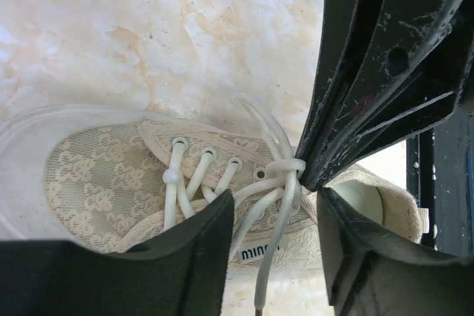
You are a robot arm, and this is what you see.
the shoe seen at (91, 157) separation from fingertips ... 9.6 cm
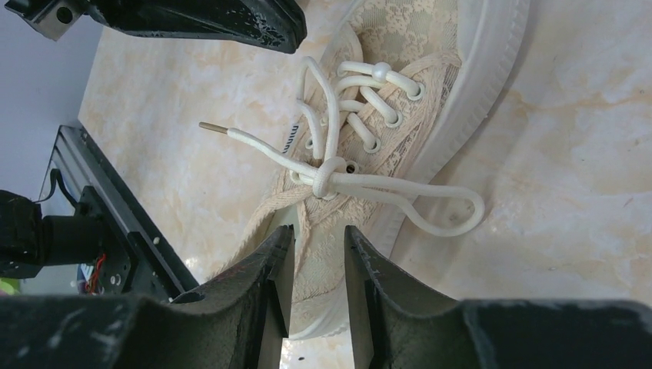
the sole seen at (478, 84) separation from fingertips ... 10.2 cm
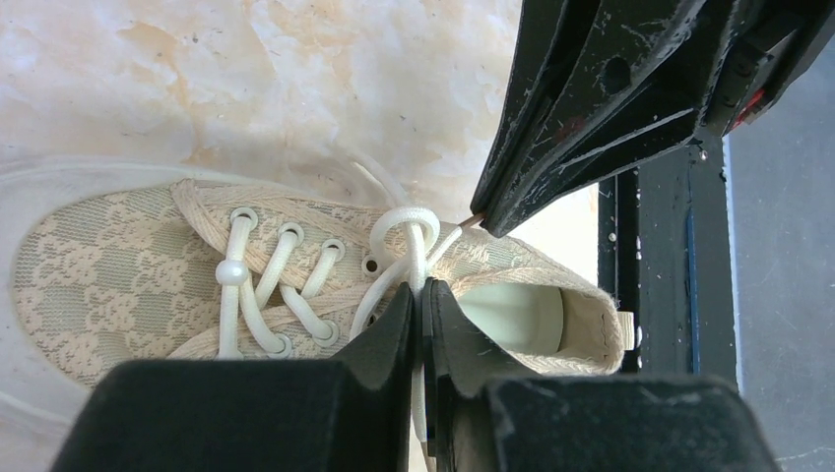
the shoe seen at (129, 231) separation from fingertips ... 9.6 cm
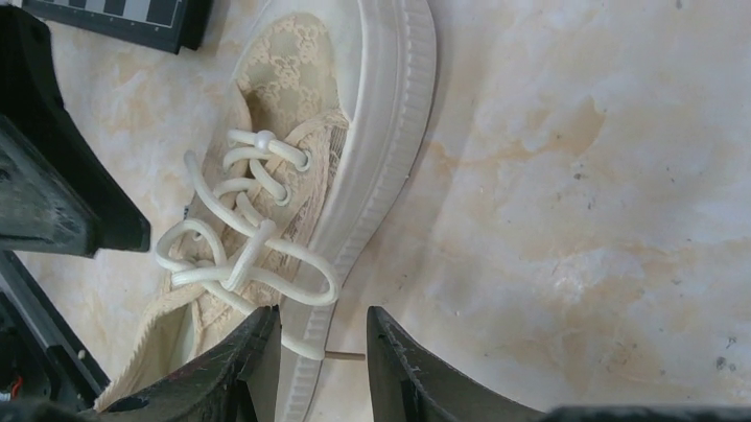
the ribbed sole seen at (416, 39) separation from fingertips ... 11.7 cm
